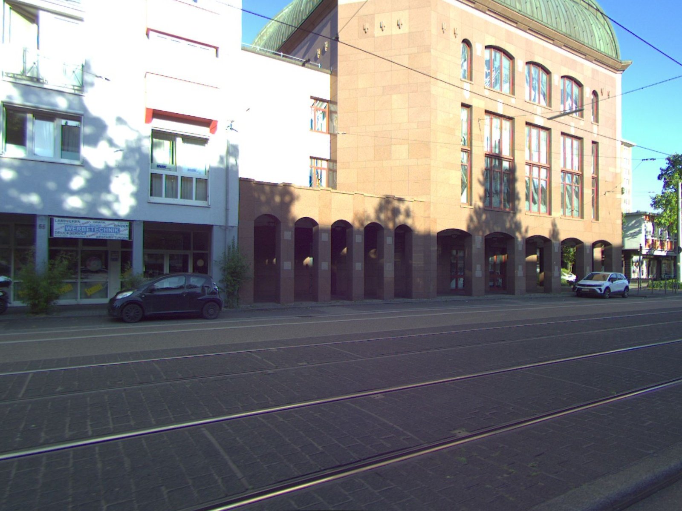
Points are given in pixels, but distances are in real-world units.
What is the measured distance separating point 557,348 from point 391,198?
13341mm

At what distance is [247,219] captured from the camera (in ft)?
54.8

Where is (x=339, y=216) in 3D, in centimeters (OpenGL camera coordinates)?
(-8, 171, -1901)

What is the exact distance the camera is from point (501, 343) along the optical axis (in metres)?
8.79

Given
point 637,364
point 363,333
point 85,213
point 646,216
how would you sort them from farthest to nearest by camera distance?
point 646,216 → point 85,213 → point 363,333 → point 637,364

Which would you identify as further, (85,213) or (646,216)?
(646,216)

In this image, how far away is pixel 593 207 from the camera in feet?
100

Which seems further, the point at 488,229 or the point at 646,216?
the point at 646,216

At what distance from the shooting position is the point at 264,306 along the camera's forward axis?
17.3 meters

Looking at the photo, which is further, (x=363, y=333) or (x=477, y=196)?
(x=477, y=196)

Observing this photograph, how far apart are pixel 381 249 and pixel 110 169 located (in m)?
11.9

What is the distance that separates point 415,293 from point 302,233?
6780mm

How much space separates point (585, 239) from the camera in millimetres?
29740

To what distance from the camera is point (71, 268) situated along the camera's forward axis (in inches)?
632

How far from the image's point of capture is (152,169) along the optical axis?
49.8 ft

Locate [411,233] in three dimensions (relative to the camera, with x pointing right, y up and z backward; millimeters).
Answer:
(3555, 1034, -21324)

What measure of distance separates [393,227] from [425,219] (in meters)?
2.08

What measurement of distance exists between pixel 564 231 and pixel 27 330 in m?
29.3

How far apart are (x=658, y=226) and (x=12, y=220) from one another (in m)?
63.8

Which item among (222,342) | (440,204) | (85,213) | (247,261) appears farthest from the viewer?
(440,204)

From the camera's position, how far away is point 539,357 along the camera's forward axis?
732 centimetres

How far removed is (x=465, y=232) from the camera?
23.5 metres

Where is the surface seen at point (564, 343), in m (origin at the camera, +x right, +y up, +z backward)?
(4.61, -1.74, -8.76)
